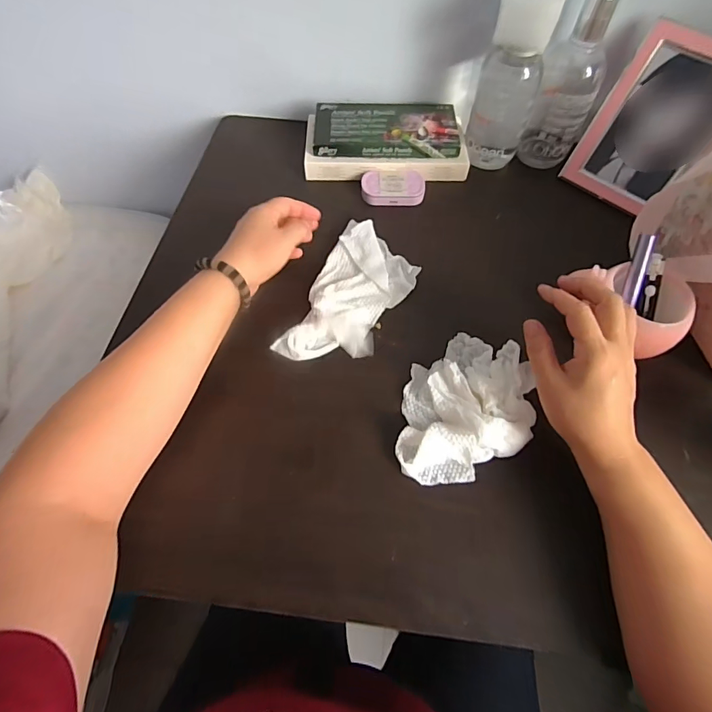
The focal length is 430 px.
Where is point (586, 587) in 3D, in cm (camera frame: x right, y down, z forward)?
(17.9, 17.7, 34.8)

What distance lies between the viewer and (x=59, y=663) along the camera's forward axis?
0.751 ft

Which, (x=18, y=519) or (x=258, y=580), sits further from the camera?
(x=258, y=580)

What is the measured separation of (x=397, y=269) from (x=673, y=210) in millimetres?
296

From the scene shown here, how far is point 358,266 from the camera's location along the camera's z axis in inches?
18.87

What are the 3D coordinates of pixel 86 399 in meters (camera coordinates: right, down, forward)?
(-0.180, 0.027, 0.294)

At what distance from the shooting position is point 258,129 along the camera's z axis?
1.927ft

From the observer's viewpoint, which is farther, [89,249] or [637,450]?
[89,249]

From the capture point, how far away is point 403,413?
0.403 m

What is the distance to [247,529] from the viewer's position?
0.364m

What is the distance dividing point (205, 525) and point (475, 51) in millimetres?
598

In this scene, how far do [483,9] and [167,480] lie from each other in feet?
1.977

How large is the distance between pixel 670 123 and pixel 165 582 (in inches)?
25.37

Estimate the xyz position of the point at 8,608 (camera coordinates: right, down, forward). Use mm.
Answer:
(-184, 132, 243)

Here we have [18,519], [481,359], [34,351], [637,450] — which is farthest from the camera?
[34,351]

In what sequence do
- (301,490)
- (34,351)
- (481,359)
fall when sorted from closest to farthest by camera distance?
(301,490) < (481,359) < (34,351)

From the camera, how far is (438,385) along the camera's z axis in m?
0.399

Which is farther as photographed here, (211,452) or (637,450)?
(211,452)

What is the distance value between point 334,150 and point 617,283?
1.181 ft

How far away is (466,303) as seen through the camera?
24.72 inches

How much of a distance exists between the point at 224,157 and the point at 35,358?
39.2 centimetres

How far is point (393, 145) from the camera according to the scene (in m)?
0.523

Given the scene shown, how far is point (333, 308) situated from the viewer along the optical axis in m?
0.446
